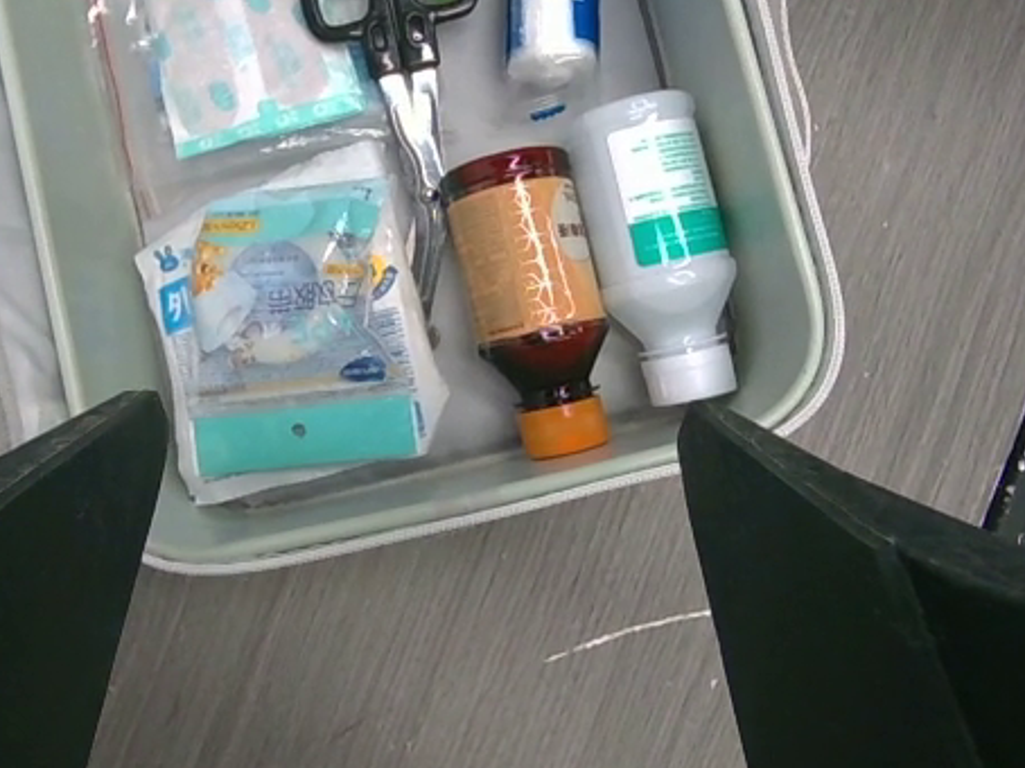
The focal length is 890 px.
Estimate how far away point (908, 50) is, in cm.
32.8
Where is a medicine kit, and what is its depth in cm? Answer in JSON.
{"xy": [247, 100], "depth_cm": 31.1}
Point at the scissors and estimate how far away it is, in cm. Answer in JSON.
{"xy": [393, 32], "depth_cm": 30.9}
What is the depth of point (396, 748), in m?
0.324
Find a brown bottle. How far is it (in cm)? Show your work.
Position in the image: (518, 236)
Endpoints: (475, 317), (596, 288)
Size in the image = √((596 - 475)² + (317 - 288)²) = 124 px
Actual size ≈ 4.0 cm
Depth = focal length × actual size / size in the image = 890 × 4.0 / 124 = 28.7 cm
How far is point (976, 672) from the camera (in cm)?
7.0
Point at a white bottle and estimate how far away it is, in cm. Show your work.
Position in the image: (649, 206)
Endpoints: (597, 265), (722, 234)
Size in the image = √((722 - 597)² + (265 - 234)²) = 129 px
Actual size ≈ 4.1 cm
Depth = focal length × actual size / size in the image = 890 × 4.1 / 129 = 28.3 cm
